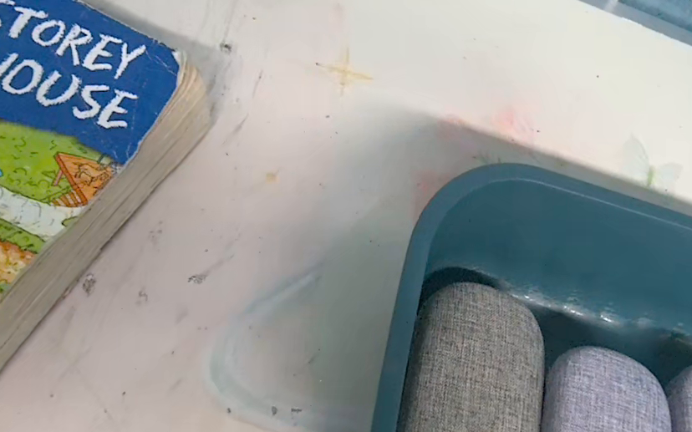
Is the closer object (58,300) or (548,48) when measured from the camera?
(58,300)

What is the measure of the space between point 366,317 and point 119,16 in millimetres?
187

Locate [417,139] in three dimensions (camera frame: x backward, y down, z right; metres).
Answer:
(-0.313, -0.037, 0.041)

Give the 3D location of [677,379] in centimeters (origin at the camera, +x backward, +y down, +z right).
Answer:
(-23.7, 7.2, 15.7)

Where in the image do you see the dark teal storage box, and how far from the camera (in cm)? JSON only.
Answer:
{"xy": [656, 225], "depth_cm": 22.8}

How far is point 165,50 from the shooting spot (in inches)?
10.16

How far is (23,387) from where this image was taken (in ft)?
0.77

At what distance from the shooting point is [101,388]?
0.24m

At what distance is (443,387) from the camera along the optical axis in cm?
21.8

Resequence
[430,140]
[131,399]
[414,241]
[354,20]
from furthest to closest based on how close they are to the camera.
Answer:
[354,20] > [430,140] > [131,399] > [414,241]

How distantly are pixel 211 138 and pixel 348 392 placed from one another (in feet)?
0.44

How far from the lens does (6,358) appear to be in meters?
0.23

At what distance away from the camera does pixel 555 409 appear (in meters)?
0.22

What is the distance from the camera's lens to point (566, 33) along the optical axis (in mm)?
365

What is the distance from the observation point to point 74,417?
23.2 centimetres

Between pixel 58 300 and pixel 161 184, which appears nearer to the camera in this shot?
pixel 58 300

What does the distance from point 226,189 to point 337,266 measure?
6.2 cm
